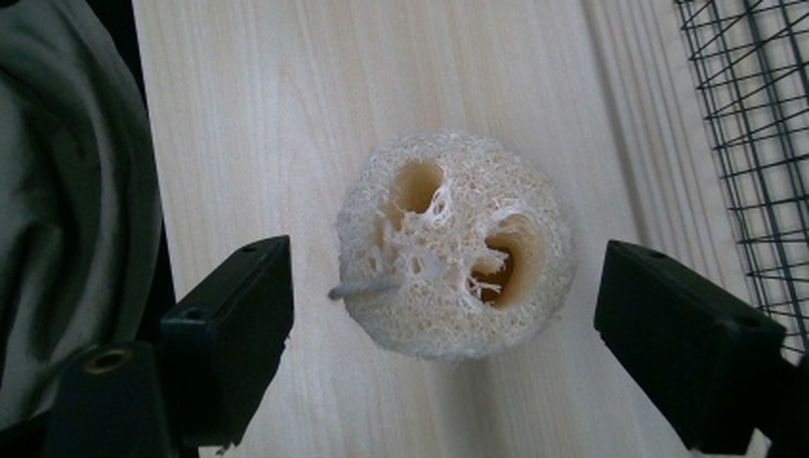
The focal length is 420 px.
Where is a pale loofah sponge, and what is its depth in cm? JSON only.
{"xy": [458, 262], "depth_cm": 9.9}
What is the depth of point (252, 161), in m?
0.193
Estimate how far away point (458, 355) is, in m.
0.095
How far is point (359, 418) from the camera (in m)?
0.180
